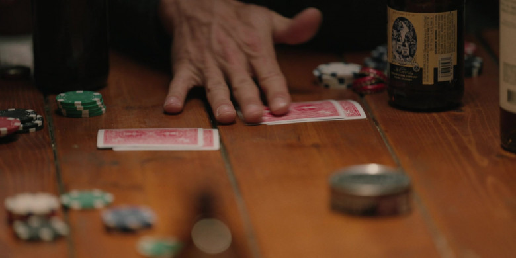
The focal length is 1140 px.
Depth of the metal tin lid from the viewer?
Approx. 33.0in
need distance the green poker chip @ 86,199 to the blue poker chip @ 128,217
Approx. 2.2in
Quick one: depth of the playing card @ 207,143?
Approx. 38.4in
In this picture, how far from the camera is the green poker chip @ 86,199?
Approx. 33.4in
